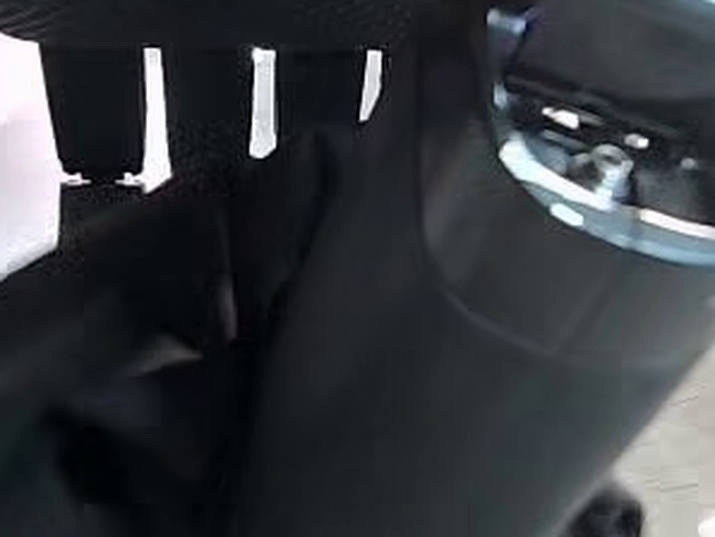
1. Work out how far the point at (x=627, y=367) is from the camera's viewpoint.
6.8 centimeters.
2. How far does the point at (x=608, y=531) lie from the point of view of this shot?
10.5 centimeters.
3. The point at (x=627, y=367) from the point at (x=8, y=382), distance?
6.4 centimeters.
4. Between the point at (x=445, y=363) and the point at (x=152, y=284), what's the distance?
3.9 centimeters.
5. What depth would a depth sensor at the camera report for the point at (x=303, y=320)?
8.1 centimeters.
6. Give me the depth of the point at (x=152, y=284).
9.0 centimeters.
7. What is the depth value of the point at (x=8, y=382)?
8.0 centimeters.
